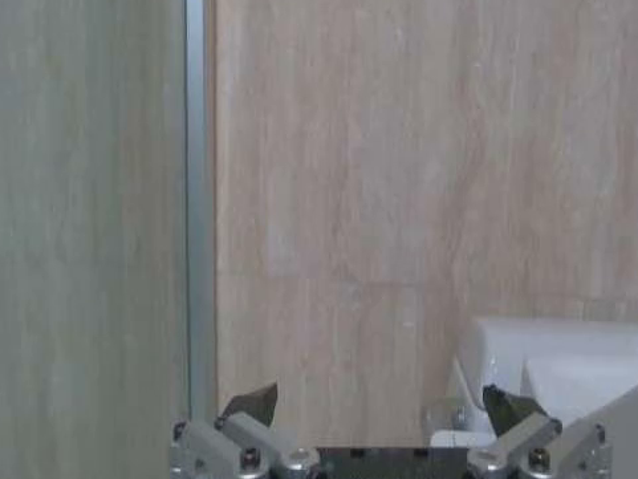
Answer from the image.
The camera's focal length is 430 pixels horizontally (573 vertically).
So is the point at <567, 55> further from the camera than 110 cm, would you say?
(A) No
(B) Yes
A
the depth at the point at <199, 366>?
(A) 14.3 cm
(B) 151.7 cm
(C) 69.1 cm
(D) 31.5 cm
C
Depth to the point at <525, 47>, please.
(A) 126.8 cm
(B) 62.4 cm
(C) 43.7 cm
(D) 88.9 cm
B
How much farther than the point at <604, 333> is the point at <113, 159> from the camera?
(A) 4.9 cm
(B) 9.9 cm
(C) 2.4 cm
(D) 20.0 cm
D
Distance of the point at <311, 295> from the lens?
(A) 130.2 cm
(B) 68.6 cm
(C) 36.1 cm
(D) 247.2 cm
B
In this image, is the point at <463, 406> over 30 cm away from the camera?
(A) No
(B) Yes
B
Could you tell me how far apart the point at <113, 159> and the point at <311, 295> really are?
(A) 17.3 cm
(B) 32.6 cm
B
